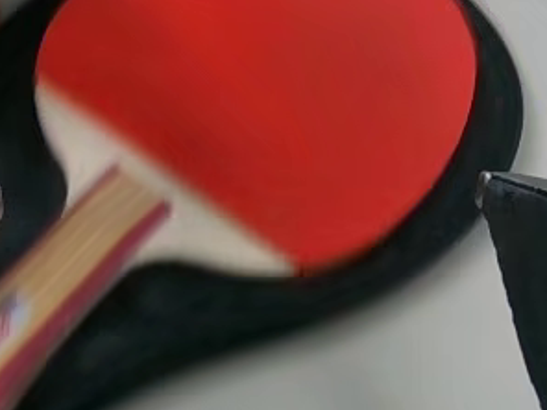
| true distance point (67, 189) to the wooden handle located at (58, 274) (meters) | 0.033 |
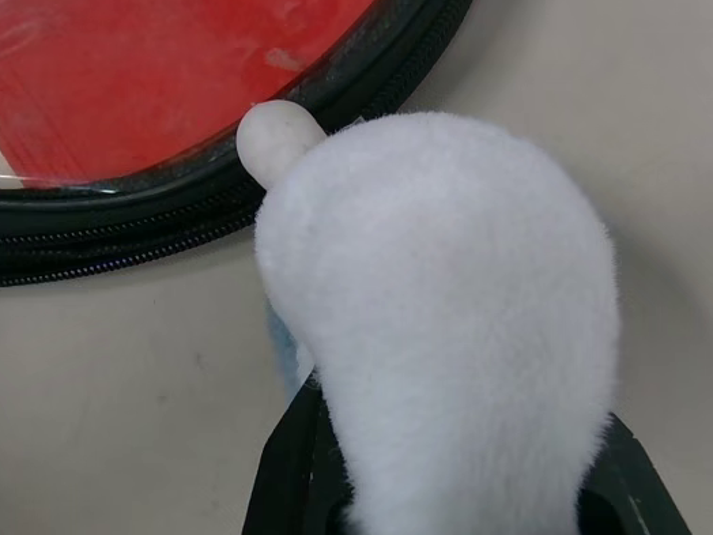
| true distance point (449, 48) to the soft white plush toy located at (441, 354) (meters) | 0.112 |
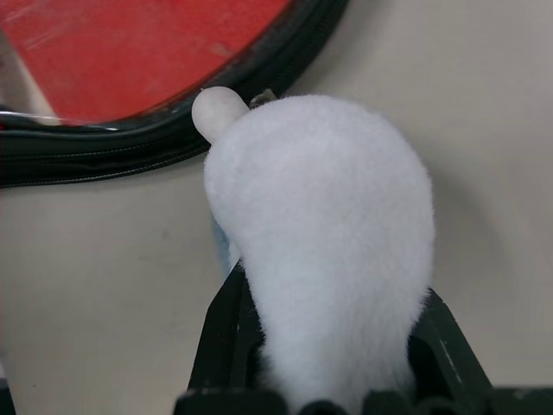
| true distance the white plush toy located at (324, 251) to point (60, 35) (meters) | 0.163 |
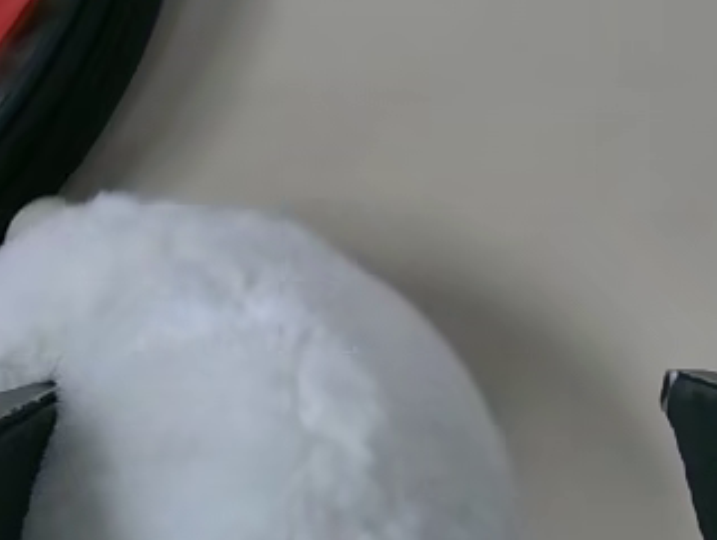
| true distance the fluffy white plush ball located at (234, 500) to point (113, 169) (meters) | 0.099 |
